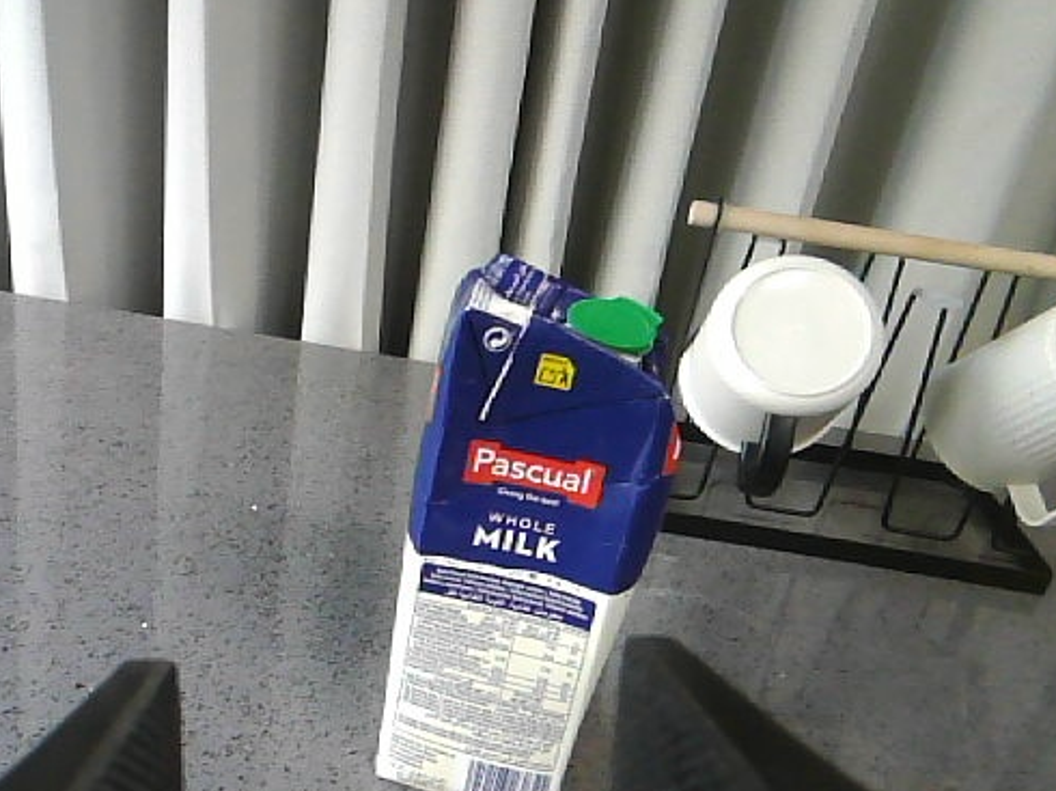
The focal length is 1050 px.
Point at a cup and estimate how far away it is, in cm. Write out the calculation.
Position in the image: (1022, 410)
Edges: (1020, 326), (1020, 518)
Size in the image = 518 − 326 = 192 px
Physical size ≈ 11.0 cm
Distance from the camera = focal length × physical size / size in the image = 1050 × 11.0 / 192 = 60.2 cm
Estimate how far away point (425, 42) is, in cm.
72.9
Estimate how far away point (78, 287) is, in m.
0.814
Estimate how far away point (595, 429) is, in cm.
34.7
